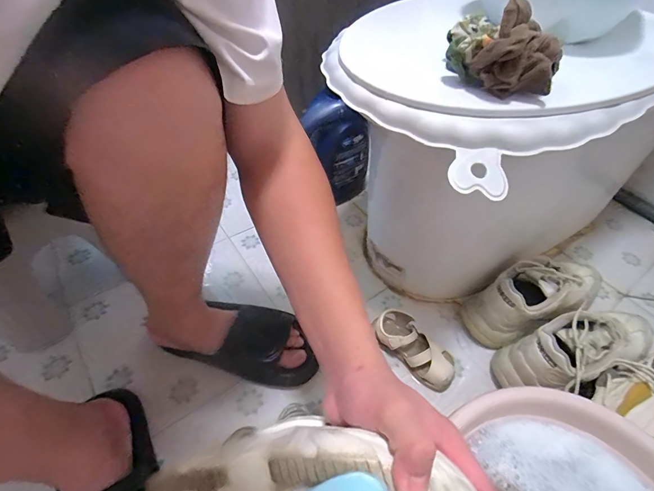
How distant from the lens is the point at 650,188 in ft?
2.695

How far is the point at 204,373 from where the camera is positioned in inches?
23.32

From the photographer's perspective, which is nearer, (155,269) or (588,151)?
(155,269)

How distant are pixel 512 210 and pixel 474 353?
0.973m

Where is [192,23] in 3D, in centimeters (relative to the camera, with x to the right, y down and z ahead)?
(-8.6, -14.3, 22.7)

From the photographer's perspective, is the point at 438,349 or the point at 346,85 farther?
the point at 438,349

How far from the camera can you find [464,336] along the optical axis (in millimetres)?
630

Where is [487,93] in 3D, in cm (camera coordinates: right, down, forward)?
(16.0, -15.1, 33.2)

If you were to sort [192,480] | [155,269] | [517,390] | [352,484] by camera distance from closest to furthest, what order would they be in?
[352,484] → [192,480] → [155,269] → [517,390]

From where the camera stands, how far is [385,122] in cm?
36.0

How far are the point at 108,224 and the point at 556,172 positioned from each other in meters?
1.254

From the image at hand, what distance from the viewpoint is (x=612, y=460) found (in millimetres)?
406

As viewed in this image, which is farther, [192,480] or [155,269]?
[155,269]

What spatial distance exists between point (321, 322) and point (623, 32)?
522mm

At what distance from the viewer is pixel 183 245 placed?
14.57 inches

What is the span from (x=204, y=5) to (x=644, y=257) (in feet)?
3.232

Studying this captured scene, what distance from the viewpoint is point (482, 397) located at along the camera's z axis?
0.459 metres

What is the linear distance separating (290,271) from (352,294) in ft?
0.205

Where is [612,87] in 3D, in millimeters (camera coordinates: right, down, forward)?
(514, -285, 586)

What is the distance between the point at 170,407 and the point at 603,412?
596 mm

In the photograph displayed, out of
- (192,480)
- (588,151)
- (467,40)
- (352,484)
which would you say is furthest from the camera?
(588,151)

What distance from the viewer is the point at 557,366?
1.587ft

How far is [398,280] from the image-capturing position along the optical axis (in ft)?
2.239
